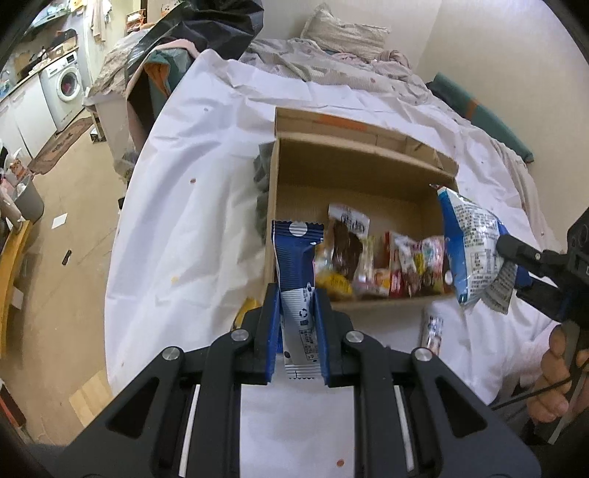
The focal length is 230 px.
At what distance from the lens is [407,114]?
0.68 m

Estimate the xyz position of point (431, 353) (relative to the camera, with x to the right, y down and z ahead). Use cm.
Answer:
(4.8, 4.1, 6.2)

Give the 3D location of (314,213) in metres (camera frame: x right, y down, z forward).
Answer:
(0.026, -0.032, 0.328)

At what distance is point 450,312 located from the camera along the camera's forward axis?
0.30 meters

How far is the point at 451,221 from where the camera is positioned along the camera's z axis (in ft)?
0.57

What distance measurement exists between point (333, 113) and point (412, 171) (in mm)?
387

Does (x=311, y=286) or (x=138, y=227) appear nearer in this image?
(x=311, y=286)

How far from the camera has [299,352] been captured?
0.11 metres

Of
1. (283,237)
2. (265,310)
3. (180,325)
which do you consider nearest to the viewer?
(265,310)

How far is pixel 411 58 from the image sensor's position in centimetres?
118.0

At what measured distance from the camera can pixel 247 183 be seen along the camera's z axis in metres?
0.37

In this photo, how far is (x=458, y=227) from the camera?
0.17 metres

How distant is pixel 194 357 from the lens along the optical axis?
2.64 inches

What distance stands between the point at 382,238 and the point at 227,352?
0.31m

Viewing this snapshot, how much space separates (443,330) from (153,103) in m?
0.72

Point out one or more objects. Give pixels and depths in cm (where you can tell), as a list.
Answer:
- box (353, 172): 30.1 cm
- bag (475, 250)
- white sheet (206, 191): 34.3 cm
- slim blue bar (294, 265): 11.4 cm

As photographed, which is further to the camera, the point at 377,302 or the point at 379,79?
the point at 379,79

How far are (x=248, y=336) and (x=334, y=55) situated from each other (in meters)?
1.54
